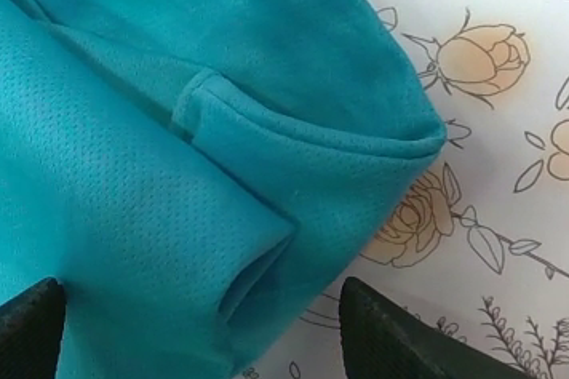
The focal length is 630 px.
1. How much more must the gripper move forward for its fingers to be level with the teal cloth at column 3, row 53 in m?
0.04 m
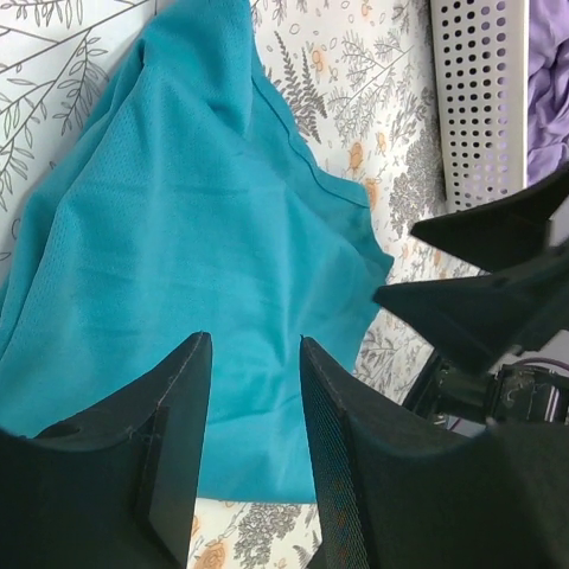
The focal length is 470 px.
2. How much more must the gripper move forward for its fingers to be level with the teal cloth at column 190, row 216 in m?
0.08 m
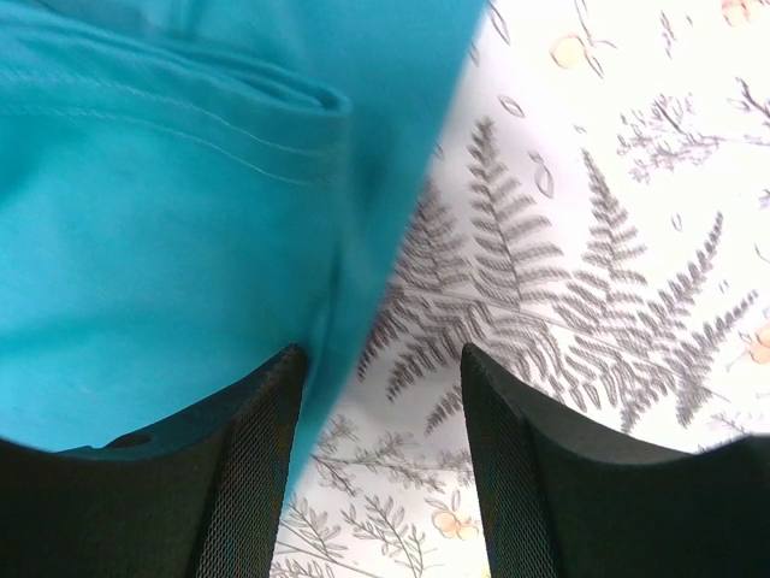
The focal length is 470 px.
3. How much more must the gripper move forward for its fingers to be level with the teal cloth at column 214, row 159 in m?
0.03 m
